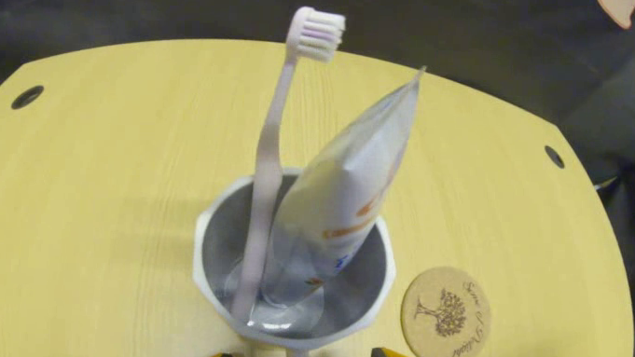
How far away from the viewer does the pale wooden desktop at 62,259 sit? Answer in centimetres. Format: JSON
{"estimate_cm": 16.6}

The round cork coaster at 446,316 — depth? Answer in centimetres. Format: JSON
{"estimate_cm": 20.9}

Farther one, point 142,254 or point 238,35? Format: JSON
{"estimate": "point 238,35"}

If I drew a straight line from the round cork coaster at 446,316 to the pale wooden desktop at 62,259, how long would it be? Answer in centimetres. Format: JSON
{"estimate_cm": 32.7}

Which of point 151,254 or point 213,34 is the shorter distance from the camera? Format: JSON
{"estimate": "point 151,254"}

